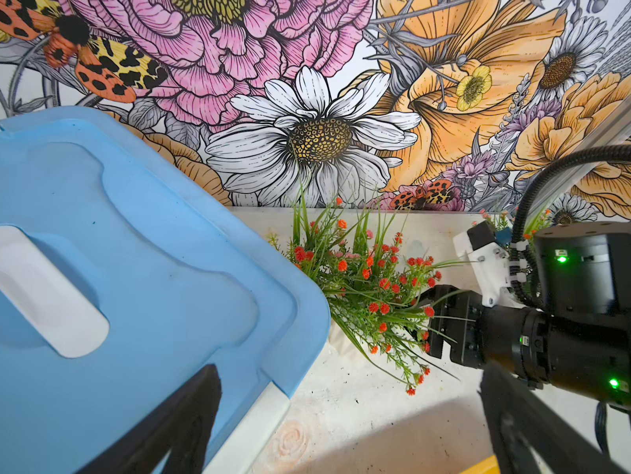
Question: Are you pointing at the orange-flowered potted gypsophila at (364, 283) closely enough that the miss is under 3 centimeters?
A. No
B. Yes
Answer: A. No

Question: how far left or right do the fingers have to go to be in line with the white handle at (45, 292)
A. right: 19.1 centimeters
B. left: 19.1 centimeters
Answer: B. left: 19.1 centimeters

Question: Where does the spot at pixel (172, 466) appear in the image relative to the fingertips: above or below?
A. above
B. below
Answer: B. below

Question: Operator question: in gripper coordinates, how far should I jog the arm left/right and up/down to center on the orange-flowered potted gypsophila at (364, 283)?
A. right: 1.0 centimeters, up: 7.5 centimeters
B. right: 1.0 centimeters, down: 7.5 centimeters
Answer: B. right: 1.0 centimeters, down: 7.5 centimeters

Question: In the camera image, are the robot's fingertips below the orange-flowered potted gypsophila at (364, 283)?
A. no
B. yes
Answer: B. yes

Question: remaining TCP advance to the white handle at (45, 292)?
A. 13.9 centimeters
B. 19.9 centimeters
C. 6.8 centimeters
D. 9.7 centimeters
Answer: C. 6.8 centimeters

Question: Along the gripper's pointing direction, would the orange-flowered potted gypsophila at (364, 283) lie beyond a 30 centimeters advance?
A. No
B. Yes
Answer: A. No

